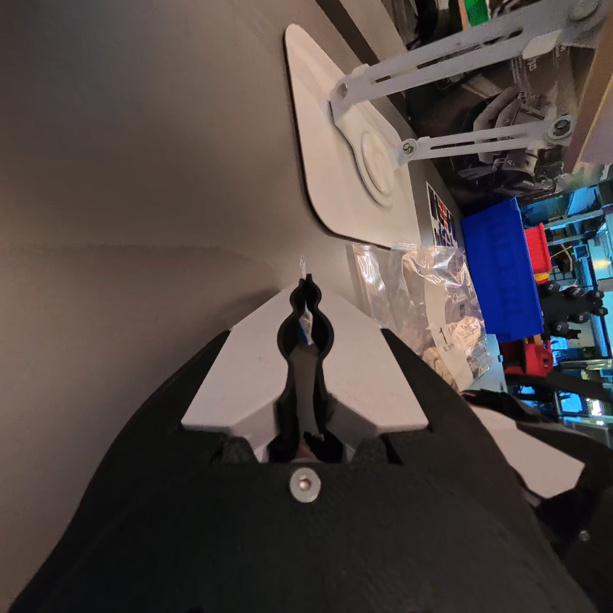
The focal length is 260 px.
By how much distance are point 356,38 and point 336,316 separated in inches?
14.64

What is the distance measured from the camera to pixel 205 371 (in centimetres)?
7.8

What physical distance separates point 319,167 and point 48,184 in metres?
0.161

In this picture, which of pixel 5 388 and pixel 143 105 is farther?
pixel 143 105

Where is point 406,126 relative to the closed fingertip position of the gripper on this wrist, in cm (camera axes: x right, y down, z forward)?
(15.2, -25.8, 23.9)

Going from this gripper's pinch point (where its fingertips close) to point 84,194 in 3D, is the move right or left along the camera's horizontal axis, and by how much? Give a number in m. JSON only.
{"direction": "left", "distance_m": 0.078}

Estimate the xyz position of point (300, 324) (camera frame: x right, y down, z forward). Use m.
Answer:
(-0.004, 0.011, 0.157)

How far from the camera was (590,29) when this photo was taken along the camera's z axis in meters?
0.119

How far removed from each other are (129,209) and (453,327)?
1.106 feet

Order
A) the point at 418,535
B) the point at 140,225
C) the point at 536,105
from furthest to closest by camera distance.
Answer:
the point at 536,105
the point at 140,225
the point at 418,535

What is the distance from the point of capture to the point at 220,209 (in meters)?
0.131

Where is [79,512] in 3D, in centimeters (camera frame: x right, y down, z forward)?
(-4.3, 3.9, 4.9)

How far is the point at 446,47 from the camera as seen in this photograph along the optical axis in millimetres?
155

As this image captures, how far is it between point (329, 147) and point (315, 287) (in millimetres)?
154

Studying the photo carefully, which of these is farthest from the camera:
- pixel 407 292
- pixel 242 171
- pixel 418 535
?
pixel 407 292

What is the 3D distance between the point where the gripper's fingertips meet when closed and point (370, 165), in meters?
0.162

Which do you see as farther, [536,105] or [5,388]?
[536,105]

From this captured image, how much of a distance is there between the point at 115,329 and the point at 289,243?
0.104 meters

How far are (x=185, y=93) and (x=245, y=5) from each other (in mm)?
102

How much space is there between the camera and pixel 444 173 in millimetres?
506

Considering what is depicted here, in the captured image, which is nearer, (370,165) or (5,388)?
(5,388)

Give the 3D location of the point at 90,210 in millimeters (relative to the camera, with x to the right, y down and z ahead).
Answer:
(-77, -34, 91)

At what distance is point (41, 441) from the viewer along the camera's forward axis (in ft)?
0.246

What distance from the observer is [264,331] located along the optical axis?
0.308 feet

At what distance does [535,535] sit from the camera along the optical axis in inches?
1.82

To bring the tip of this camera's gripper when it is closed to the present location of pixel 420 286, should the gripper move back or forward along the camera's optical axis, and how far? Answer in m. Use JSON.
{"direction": "forward", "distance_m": 0.139}

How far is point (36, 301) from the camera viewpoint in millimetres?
78
